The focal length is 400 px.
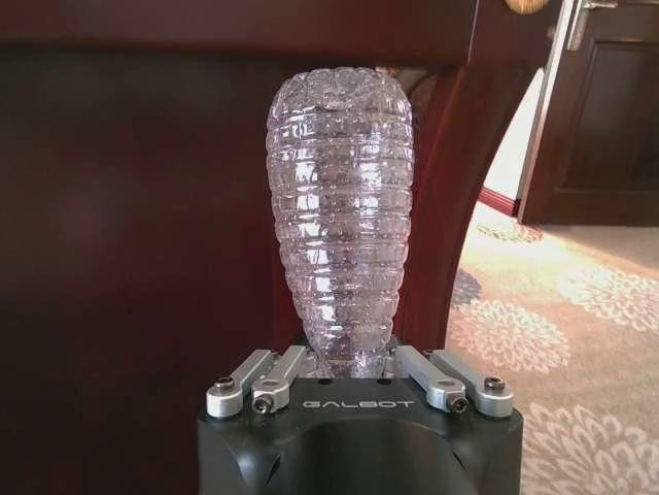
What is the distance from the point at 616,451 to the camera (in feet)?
2.500

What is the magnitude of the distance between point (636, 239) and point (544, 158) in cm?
54.5

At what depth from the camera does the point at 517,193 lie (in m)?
1.937

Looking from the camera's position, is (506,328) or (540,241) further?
(540,241)

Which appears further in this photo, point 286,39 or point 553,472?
point 553,472

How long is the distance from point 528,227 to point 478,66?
1754mm

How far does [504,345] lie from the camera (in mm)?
1046

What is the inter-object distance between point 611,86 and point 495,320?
1.222m

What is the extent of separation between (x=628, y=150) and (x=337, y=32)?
2.019 metres

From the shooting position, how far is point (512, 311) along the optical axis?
1200 mm

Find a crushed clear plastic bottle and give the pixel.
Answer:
(340, 206)

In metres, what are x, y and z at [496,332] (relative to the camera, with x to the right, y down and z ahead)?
(0.472, 0.227, 1.098)

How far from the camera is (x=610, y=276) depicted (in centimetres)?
142.6

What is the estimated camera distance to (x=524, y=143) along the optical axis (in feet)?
6.118

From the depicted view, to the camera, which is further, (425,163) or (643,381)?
(643,381)

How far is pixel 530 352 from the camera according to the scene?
3.371 ft

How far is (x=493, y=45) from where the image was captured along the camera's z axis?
0.293 m

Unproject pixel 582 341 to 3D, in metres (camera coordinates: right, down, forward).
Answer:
(0.693, 0.248, 1.071)
